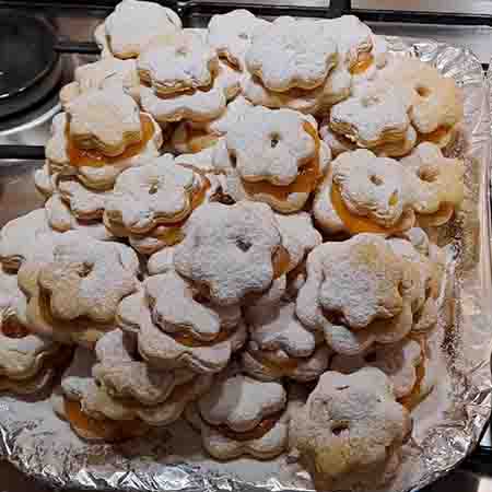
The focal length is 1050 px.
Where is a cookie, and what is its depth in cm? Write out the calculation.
Pixel: (176, 343)
Edge pixels: (117, 320), (230, 359)
Size in the image = sqrt((230 - 117)^2 + (359 - 320)^2) = 120 px
Real size ≈ 5.6 cm
Distance = focal length * real size / size in the image = 1050 * 5.6 / 120 = 49.0 cm
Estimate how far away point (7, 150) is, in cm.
63.9
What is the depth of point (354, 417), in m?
0.498
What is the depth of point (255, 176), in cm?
52.1
